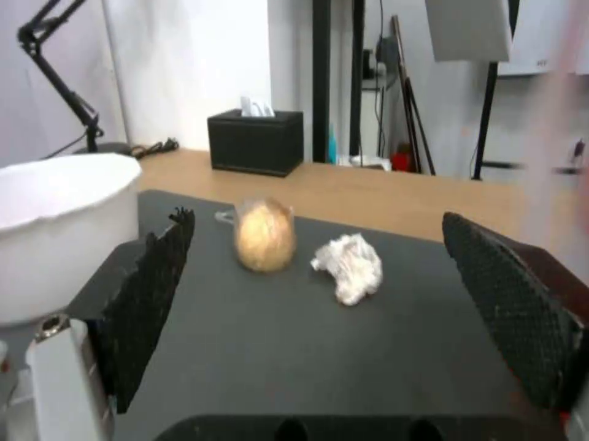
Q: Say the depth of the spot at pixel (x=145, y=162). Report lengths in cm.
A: About 81.4 cm.
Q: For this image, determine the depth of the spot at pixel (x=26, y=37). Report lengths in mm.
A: The depth is 747 mm.
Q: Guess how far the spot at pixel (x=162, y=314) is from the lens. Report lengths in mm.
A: Roughly 99 mm from the viewpoint.
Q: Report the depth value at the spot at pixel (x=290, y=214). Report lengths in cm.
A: 40.8 cm, roughly.
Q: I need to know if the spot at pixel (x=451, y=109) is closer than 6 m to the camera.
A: yes
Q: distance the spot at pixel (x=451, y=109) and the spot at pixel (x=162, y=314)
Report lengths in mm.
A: Roughly 2926 mm.
